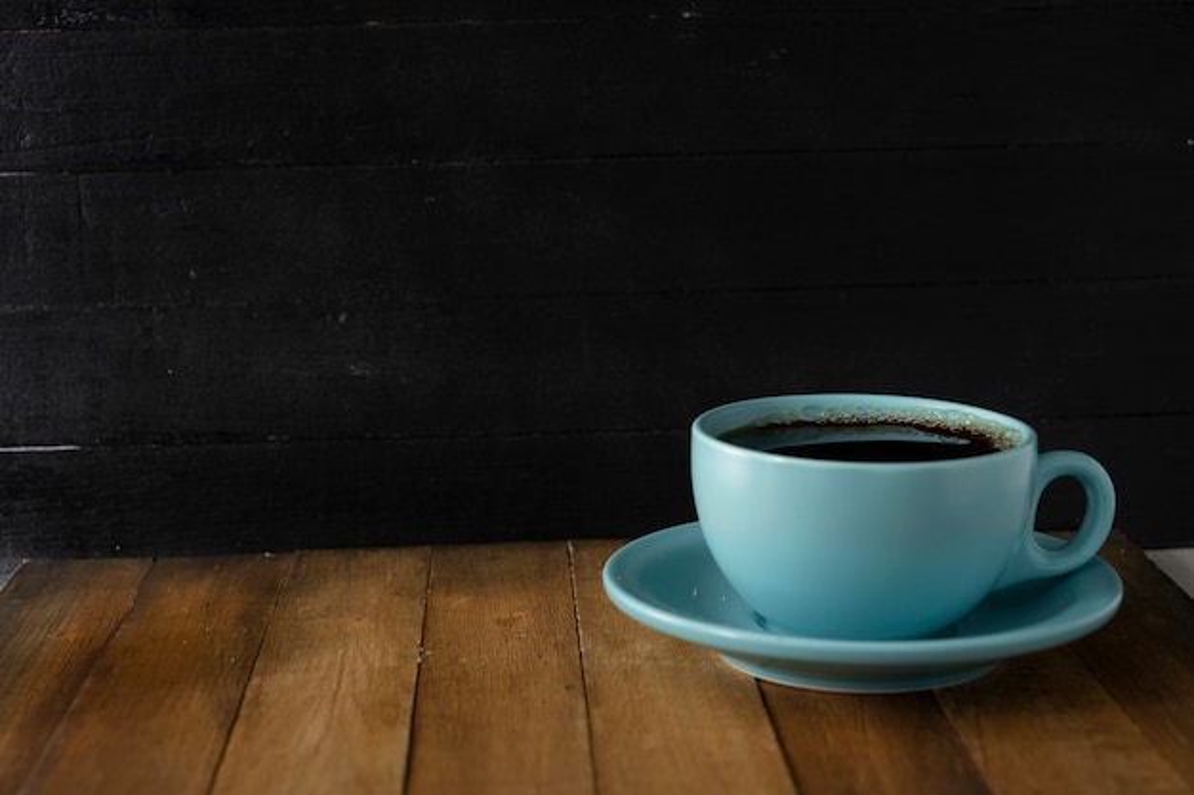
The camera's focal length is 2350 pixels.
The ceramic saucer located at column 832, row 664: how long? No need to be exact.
approximately 143 millimeters
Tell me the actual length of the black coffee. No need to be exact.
approximately 89 millimeters
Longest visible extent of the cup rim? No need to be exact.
approximately 106 millimeters
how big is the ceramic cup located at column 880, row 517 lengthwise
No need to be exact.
approximately 119 millimeters
